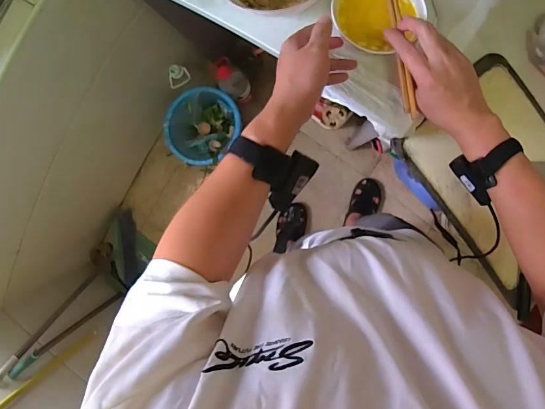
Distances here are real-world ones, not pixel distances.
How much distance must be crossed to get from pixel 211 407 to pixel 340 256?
0.220m

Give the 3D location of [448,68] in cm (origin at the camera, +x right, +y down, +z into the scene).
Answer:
(18.4, -15.1, 38.3)

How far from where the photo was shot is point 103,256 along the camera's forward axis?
1.345 metres

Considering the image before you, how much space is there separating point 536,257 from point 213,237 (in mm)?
332

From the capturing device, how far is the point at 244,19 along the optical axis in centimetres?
51.7

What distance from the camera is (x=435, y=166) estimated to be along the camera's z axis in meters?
0.622

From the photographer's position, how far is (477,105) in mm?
394

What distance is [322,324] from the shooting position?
28.6 centimetres

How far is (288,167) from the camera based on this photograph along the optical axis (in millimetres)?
426

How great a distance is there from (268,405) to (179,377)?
0.064 metres

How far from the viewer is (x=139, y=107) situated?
3.682ft

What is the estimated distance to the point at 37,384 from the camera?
759 mm

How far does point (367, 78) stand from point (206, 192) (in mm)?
267

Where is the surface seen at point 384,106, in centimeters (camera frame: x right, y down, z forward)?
(14.4, -13.1, 50.1)

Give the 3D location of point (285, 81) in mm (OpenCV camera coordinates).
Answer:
(11, -130, 410)

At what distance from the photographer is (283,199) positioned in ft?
1.454
